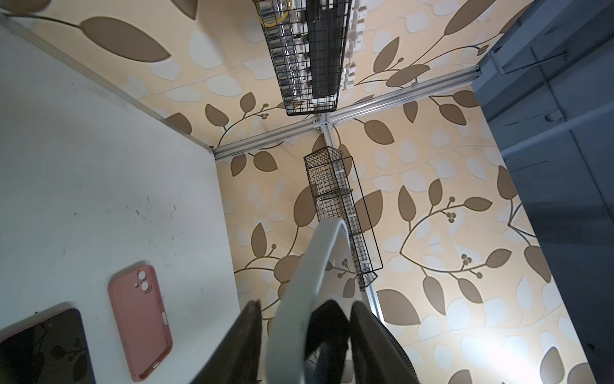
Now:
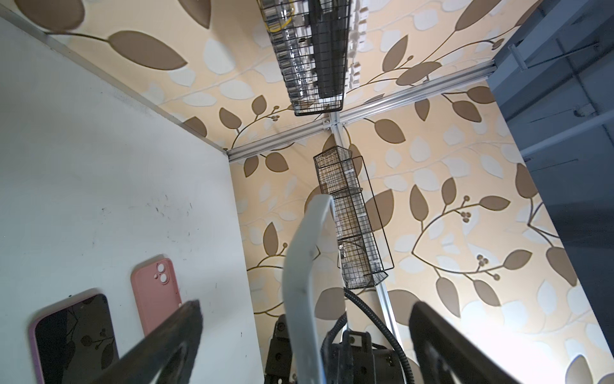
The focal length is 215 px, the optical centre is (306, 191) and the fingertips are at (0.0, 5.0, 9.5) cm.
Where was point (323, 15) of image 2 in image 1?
[321, 11]
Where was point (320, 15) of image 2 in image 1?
[318, 11]
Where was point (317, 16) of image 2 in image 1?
[315, 12]
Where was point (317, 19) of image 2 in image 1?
[315, 16]
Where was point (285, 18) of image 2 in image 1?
[281, 12]
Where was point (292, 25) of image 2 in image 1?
[288, 20]
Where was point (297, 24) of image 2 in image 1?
[293, 20]
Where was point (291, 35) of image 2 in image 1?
[287, 31]
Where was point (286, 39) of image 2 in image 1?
[281, 35]
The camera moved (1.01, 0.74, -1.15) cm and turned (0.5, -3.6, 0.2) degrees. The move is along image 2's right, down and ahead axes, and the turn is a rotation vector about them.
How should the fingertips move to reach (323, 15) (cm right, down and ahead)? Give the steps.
In image 1: (321, 11)
Lens distortion: small
With the camera's turn undone = (321, 11) rotated by (-0.5, 3.6, -0.2) degrees = (334, 13)
Parallax in x = 334 − 323 = 11 px
Pixels from centre = 334 − 306 = 28 px
Depth = (focal length × move right − pixels from centre × move ahead) ÷ parallax = (215 × 1.01 − 28 × (-1.15)) ÷ 11 = (217.15 − (-32.2)) ÷ 11 = 249.35 ÷ 11 = 22.7 cm
Right of the camera ≈ 1.8 cm
Down from the camera ≈ -17.5 cm
Offset = (right, down, depth) − fingertips = (1.8, -17.5, 22.7) − (0.0, 5.0, 9.5) = (1.8, -22.5, 13.2) cm
Would closing now pinch that exact spot? no
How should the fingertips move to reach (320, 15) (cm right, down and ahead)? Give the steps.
In image 1: (318, 11)
Lens distortion: small
With the camera's turn undone = (318, 11) rotated by (-0.5, 3.6, -0.2) degrees = (331, 13)
Parallax in x = 331 − 320 = 11 px
Pixels from centre = 331 − 306 = 25 px
Depth = (focal length × move right − pixels from centre × move ahead) ÷ parallax = (215 × 1.01 − 25 × (-1.15)) ÷ 11 = (217.15 − (-28.75)) ÷ 11 = 245.9 ÷ 11 = 22.4 cm
Right of the camera ≈ 1.5 cm
Down from the camera ≈ -17.3 cm
Offset = (right, down, depth) − fingertips = (1.5, -17.3, 22.4) − (0.0, 5.0, 9.5) = (1.5, -22.3, 12.9) cm
Would closing now pinch that exact spot? no
